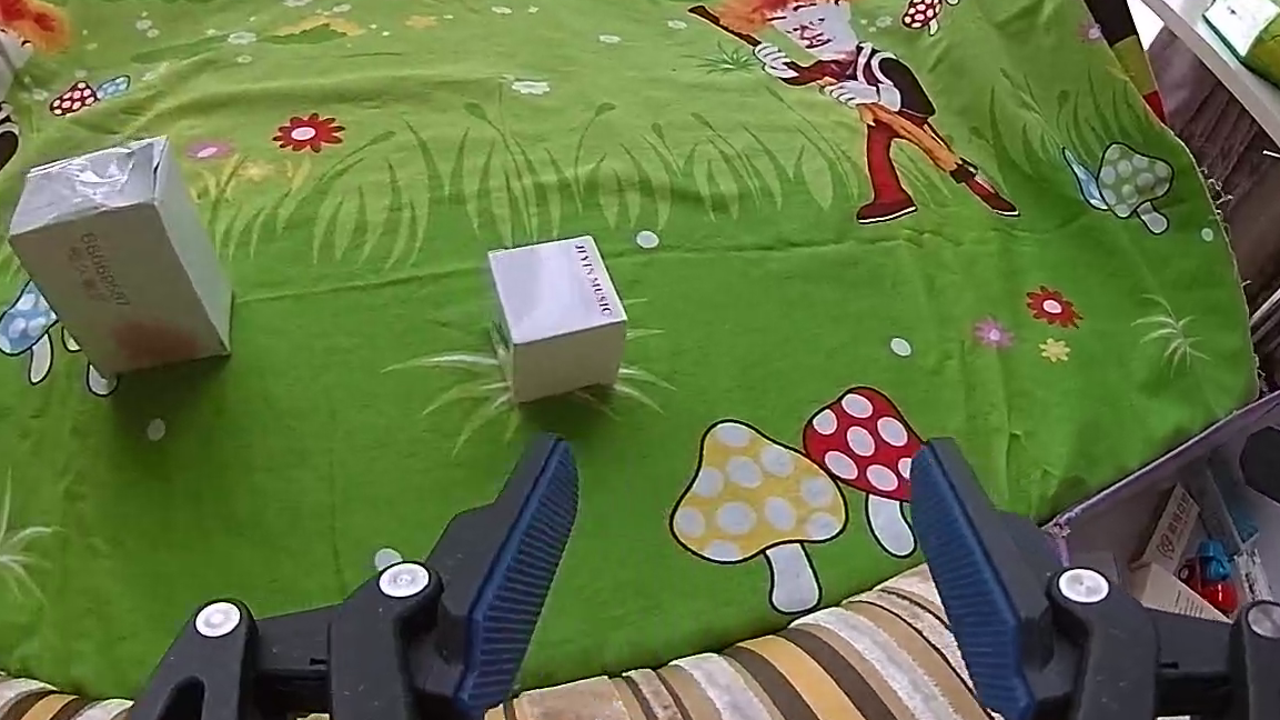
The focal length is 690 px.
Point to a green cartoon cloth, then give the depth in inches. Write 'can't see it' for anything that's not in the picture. (642, 189), 12.8 inches
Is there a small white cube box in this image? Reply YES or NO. YES.
